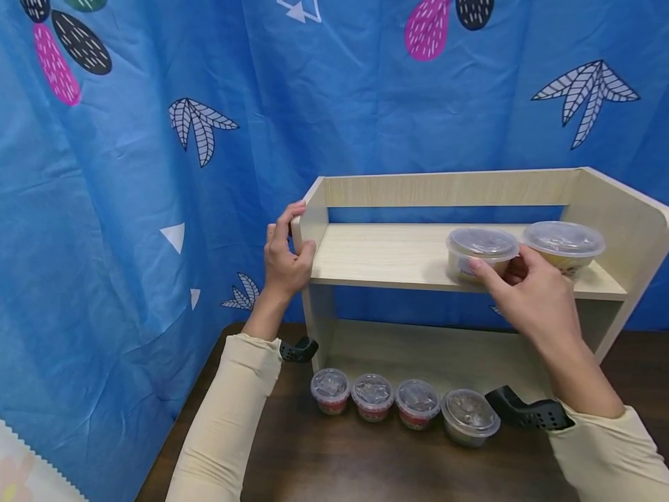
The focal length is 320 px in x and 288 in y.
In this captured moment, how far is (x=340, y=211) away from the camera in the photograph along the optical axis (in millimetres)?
624

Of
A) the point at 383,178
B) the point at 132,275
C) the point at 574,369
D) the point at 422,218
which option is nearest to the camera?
the point at 574,369

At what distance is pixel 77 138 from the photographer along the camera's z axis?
34.0cm

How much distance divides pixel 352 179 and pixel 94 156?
384 millimetres

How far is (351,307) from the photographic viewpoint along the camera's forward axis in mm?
777

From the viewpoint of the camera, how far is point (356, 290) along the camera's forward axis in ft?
2.50

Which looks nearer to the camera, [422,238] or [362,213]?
[422,238]

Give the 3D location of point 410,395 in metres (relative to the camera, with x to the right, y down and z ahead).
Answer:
(0.124, 0.264, 0.546)

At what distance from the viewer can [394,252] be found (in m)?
0.52

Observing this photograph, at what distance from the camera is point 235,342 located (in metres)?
0.39

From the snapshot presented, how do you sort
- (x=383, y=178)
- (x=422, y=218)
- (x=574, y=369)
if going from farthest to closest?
(x=422, y=218) > (x=383, y=178) > (x=574, y=369)

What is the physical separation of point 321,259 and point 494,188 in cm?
30.4

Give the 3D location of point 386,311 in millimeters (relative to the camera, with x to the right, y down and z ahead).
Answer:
(118, 153, 755)

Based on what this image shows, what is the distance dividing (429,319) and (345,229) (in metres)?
0.31

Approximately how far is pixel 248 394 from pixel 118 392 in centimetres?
20.9

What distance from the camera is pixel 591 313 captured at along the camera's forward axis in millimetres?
493

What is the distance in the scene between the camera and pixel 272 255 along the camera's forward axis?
414 mm

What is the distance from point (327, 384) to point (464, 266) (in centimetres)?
33.1

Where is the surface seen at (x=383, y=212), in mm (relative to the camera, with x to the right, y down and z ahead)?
(91, -81, 618)

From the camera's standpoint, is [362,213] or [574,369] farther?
[362,213]

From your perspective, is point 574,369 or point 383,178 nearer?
point 574,369

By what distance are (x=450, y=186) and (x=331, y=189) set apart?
19.6 cm

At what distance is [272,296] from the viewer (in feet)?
1.37
